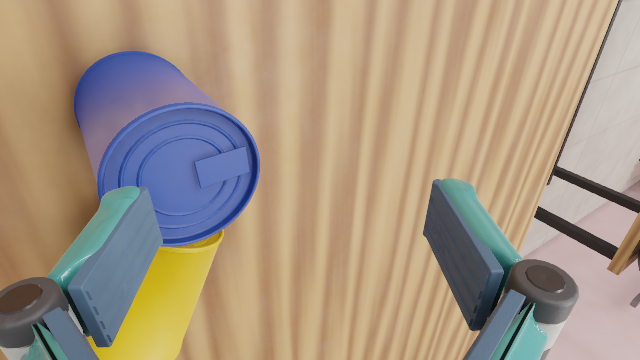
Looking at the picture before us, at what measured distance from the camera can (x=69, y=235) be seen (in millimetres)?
244

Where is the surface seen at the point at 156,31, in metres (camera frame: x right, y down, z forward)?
(-0.094, -0.086, 0.218)

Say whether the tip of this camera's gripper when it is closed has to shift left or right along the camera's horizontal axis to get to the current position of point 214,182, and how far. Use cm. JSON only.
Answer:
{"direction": "left", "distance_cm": 3.8}

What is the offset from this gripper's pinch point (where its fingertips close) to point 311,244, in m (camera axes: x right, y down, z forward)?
(0.001, 0.055, 0.247)

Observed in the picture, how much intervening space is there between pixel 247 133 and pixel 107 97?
0.07 metres

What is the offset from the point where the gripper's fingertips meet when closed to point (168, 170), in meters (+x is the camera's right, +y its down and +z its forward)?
(-0.054, -0.015, 0.023)

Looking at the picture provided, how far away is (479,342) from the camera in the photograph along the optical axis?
0.255 feet

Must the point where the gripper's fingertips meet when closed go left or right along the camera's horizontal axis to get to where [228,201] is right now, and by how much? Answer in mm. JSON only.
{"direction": "left", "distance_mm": 35}

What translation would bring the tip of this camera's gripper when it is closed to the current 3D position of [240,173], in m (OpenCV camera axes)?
(-0.028, -0.014, 0.041)

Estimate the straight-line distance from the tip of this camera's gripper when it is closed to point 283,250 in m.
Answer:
0.24

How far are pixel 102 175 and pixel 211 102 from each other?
53 mm

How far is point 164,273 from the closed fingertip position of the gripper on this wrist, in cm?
12.5

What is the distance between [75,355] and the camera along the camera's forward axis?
0.246 ft

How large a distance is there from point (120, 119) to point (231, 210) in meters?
0.07

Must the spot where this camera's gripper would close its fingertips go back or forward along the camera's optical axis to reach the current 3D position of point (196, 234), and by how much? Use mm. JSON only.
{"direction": "forward", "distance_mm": 45}

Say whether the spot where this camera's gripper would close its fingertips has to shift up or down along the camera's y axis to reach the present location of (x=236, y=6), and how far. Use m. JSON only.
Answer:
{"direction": "up", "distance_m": 0.119}

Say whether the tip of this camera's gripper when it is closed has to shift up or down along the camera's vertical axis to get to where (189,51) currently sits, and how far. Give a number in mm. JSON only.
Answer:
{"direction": "up", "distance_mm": 90}

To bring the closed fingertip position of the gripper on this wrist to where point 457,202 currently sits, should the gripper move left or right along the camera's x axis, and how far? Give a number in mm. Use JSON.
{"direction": "right", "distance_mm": 52}

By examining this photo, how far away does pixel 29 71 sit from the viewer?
19.4 centimetres

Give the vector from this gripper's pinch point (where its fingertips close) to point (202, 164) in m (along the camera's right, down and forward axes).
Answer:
(-0.042, -0.017, 0.028)
